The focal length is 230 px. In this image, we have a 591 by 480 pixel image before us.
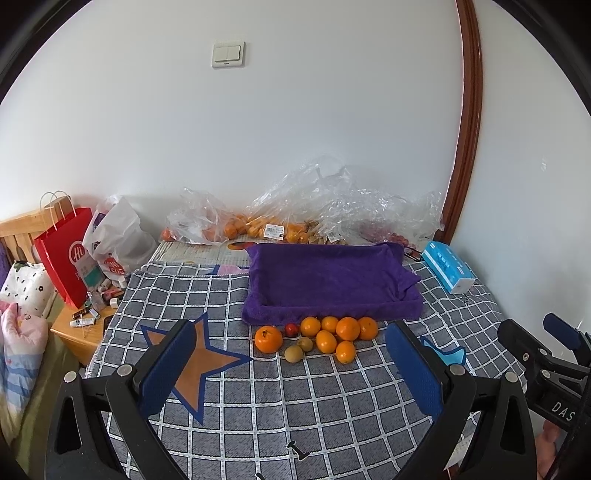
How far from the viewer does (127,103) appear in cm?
42.6

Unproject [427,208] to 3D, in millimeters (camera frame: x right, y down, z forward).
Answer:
(424, -152, 612)

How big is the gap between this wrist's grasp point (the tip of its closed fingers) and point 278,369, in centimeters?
21.3

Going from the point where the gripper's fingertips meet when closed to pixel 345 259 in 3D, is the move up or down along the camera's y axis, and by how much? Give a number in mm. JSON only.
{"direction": "up", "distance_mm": 30}

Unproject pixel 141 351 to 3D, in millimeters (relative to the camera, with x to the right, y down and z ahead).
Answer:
(-239, 150, 280)

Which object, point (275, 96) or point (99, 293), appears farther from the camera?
point (99, 293)

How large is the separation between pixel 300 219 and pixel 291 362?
0.404 meters

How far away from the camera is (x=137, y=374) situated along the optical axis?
59mm

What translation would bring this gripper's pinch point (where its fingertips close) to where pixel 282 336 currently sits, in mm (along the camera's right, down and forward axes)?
(-15, 87, 200)

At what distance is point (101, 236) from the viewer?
45.5 centimetres

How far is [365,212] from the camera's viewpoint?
1.828ft

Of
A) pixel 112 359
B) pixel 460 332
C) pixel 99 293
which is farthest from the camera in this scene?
pixel 99 293

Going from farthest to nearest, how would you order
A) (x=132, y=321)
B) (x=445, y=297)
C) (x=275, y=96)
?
(x=275, y=96), (x=445, y=297), (x=132, y=321)

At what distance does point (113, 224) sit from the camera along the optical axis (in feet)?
1.534

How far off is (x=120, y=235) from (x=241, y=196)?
37.5 cm

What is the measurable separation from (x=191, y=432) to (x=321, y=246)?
463 mm

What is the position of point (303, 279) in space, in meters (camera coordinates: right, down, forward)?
(0.024, 0.047, 0.479)

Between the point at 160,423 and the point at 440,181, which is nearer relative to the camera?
the point at 160,423

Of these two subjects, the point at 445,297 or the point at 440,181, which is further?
the point at 440,181

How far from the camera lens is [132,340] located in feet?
0.966

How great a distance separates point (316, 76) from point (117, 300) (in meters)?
0.876

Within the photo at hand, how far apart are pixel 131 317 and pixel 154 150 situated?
48.2 centimetres

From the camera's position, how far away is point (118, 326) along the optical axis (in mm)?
305

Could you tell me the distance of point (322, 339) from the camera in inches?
13.11

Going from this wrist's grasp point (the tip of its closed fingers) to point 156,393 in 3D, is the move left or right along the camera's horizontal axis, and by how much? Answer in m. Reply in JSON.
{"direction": "left", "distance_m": 0.050}

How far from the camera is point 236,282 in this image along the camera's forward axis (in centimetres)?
45.0

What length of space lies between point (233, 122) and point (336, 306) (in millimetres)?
525
